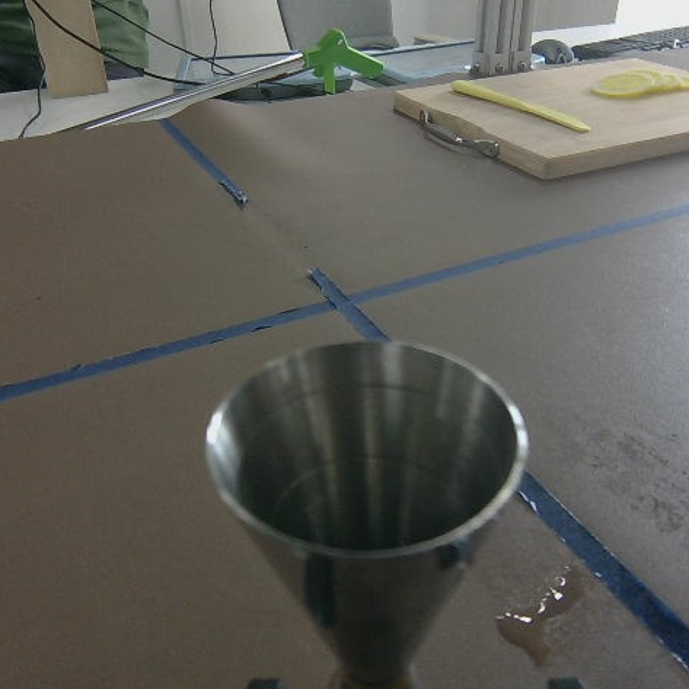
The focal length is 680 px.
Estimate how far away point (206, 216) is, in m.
0.462
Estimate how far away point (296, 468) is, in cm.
15.1
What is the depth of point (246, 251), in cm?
41.6
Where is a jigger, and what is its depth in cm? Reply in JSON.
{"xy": [364, 459], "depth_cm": 15.6}
